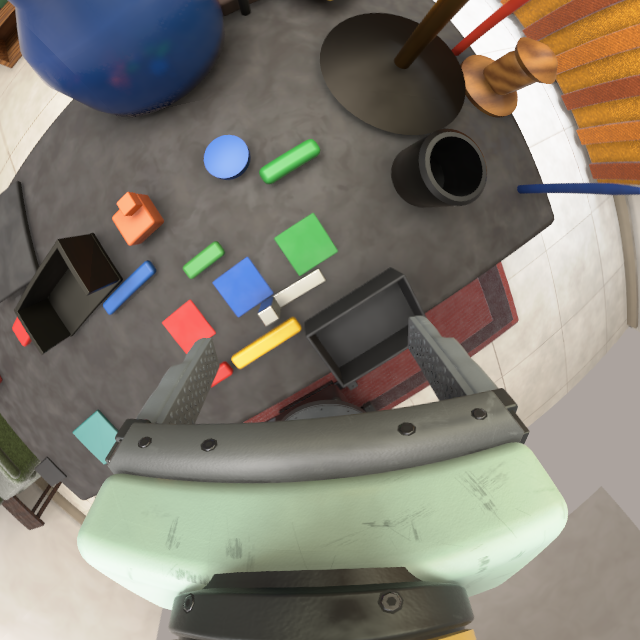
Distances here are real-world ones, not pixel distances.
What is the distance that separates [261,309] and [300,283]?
0.07 m

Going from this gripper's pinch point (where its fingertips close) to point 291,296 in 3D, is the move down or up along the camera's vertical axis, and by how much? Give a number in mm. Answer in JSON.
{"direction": "up", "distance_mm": 44}

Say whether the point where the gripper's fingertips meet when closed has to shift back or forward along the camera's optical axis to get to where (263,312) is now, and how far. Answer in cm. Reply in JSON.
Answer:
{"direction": "forward", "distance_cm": 17.5}

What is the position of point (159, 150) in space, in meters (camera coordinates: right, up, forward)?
(-0.213, 0.224, 0.304)

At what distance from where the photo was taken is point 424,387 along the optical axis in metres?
1.31

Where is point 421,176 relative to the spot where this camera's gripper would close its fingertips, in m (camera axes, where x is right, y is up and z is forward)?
(0.107, 0.157, 0.096)

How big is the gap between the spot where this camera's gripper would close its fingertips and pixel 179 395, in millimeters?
77

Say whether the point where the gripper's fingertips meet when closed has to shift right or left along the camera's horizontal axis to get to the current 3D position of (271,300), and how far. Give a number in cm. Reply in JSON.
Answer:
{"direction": "left", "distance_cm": 5.5}

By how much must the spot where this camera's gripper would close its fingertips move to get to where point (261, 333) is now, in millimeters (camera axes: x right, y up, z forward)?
(-76, -6, 237)

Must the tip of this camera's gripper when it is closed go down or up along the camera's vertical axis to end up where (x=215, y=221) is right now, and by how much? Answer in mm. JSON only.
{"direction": "up", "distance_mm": 139}

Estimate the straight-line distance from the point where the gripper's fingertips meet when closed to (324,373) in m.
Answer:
0.28

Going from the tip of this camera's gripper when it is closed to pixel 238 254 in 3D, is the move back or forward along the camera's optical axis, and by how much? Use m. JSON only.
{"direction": "forward", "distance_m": 0.199}

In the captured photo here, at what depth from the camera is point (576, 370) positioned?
144.0 cm

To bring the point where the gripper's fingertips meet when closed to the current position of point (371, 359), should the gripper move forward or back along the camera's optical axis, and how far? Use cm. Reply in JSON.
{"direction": "forward", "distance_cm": 22.7}

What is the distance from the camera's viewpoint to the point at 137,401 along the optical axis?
0.42 meters

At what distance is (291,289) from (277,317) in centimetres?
5.3

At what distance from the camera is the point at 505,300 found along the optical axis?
1.19 m

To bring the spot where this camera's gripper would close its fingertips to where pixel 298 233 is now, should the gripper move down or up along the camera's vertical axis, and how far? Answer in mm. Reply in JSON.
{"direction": "up", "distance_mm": 121}

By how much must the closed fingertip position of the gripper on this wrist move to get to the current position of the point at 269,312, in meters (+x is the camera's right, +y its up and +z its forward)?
(-0.054, 0.022, 0.175)
